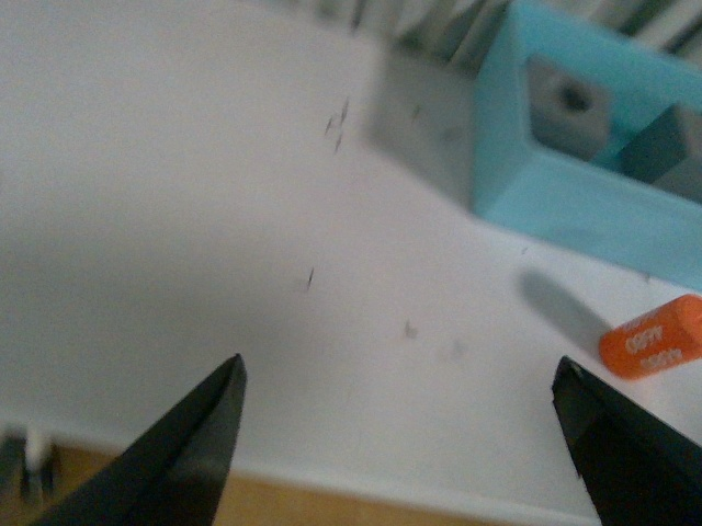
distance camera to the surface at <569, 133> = 0.400 metres
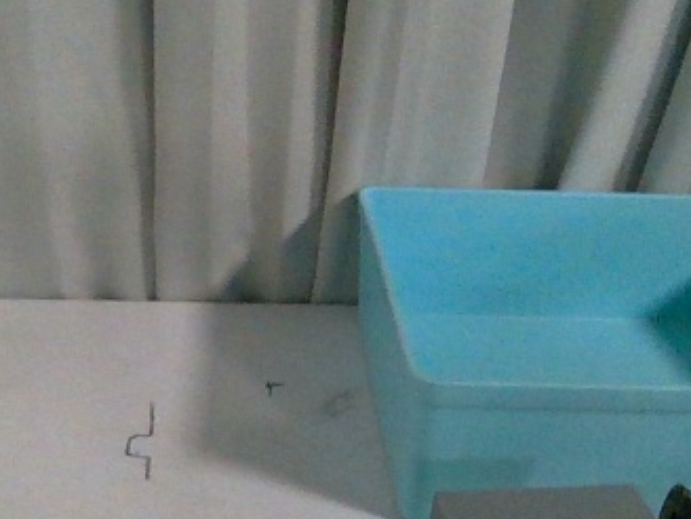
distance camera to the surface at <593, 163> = 0.630 metres
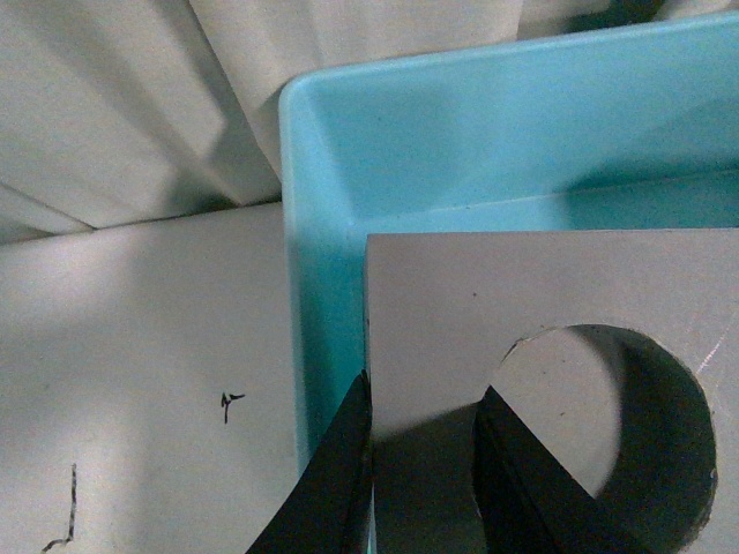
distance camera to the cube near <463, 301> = 0.096 metres
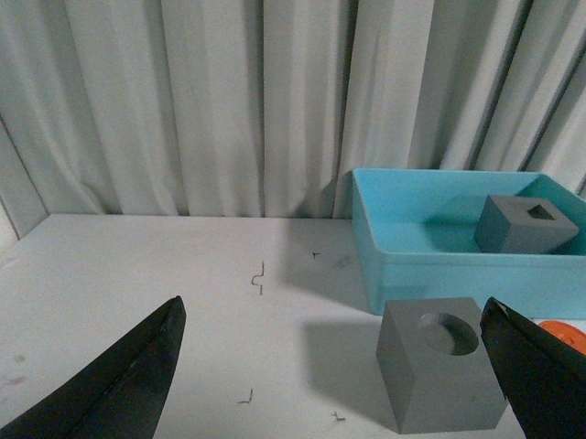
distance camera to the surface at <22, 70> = 0.496 metres
